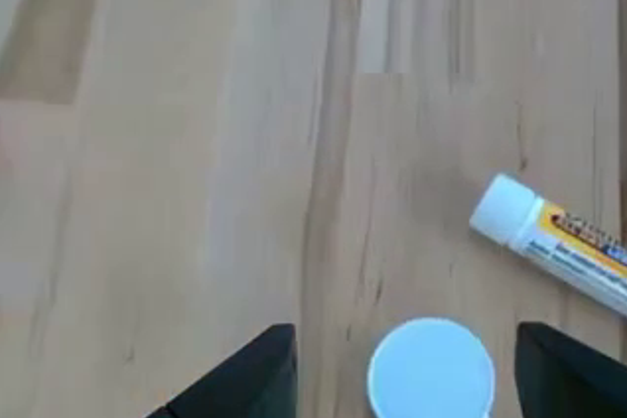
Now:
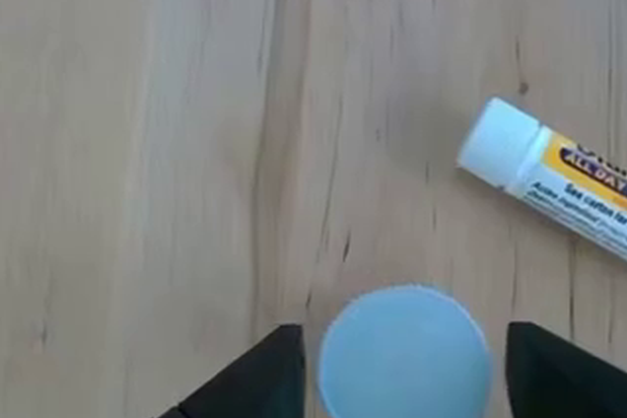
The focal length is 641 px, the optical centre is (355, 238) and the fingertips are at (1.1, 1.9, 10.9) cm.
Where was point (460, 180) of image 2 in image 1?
[472, 238]
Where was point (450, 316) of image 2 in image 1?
[466, 345]
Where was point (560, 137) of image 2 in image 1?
[552, 205]
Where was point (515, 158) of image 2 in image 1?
[516, 222]
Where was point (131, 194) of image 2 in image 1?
[203, 244]
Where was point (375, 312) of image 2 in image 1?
[412, 336]
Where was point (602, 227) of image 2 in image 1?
[585, 278]
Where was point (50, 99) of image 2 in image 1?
[139, 167]
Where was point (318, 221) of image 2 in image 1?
[356, 269]
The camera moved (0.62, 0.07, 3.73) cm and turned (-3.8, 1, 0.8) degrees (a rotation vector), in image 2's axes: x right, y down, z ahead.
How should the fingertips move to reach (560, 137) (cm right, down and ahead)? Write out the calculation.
Match in image 1: (552, 205)
Lens distortion: small
Corrected for the turn = (552, 205) rotated by (3.8, -1, -0.8) degrees = (540, 160)
Parallax in y = 160 − 137 = 23 px
Pixels from centre = 160 − 238 = -78 px
Depth = (focal length × move down − pixels from centre × move ahead) / parallax = (641 × 0.07 − (-78) × 3.73) / 23 = (44.87 − (-290.94)) / 23 = 335.81 / 23 = 14.6 cm
Right of the camera = (x − centre x) × depth / focal length = (560 − 355) × 14.6 / 641 = 4.7 cm
Down from the camera = (y − centre y) × depth / focal length = (137 − 238) × 14.6 / 641 = -2.3 cm
From the fingertips = (right, down, depth) − fingertips = (4.7, -2.3, 14.6) − (1.1, 1.9, 10.9) = (3.6, -4.2, 3.7) cm
Between the fingers? no
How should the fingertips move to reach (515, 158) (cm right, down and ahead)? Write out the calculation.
Match in image 1: (516, 222)
Lens distortion: small
Corrected for the turn = (516, 222) rotated by (3.8, -1, -0.8) degrees = (504, 177)
Parallax in y = 177 − 158 = 19 px
Pixels from centre = 177 − 238 = -61 px
Depth = (focal length × move down − pixels from centre × move ahead) / parallax = (641 × 0.07 − (-61) × 3.73) / 19 = (44.87 − (-227.53)) / 19 = 272.4 / 19 = 14.3 cm
Right of the camera = (x − centre x) × depth / focal length = (515 − 355) × 14.3 / 641 = 3.6 cm
Down from the camera = (y − centre y) × depth / focal length = (158 − 238) × 14.3 / 641 = -1.8 cm
From the fingertips = (right, down, depth) − fingertips = (3.6, -1.8, 14.3) − (1.1, 1.9, 10.9) = (2.5, -3.7, 3.4) cm
Between the fingers? no
